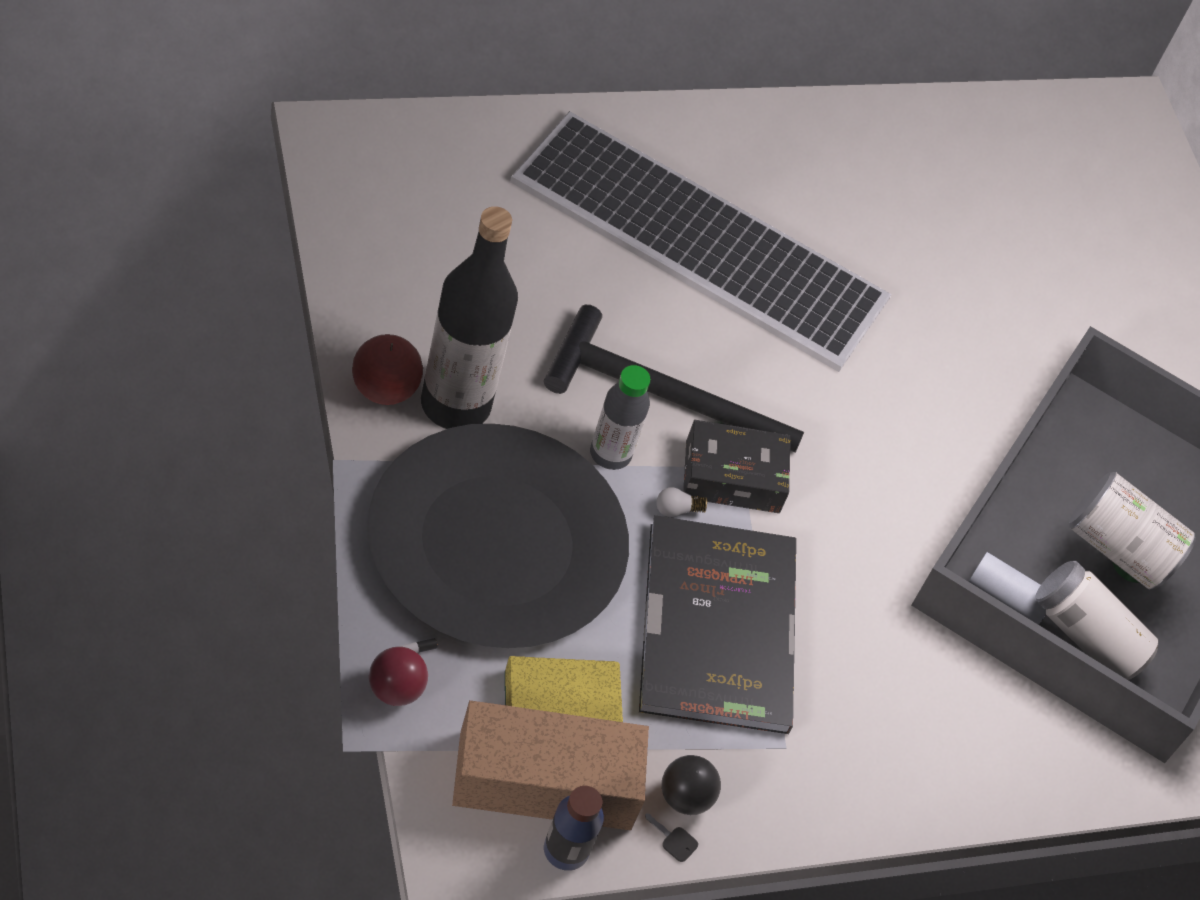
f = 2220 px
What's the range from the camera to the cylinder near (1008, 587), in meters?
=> 2.29m.
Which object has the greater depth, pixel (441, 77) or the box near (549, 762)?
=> Pixel (441, 77).
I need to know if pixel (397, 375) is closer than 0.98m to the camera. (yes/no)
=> No.
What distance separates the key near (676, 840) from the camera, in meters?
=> 2.10m.
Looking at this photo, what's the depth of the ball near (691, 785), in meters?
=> 2.08m.
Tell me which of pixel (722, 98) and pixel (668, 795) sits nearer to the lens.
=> Pixel (668, 795).
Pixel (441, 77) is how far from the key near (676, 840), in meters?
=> 1.77m.
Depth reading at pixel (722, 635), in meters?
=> 2.22m.
